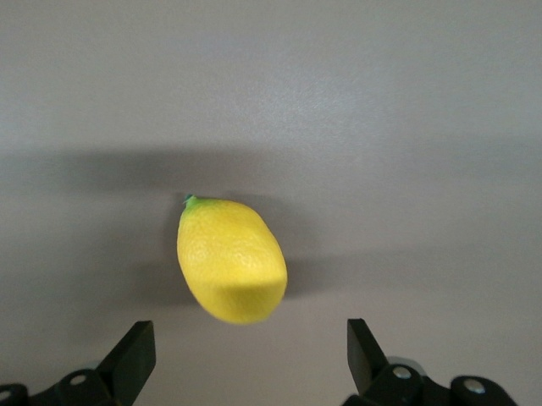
Prompt: Give the straight-line distance between the lemon and the tool tip.
Response: Around 3.7 centimeters to the lemon.

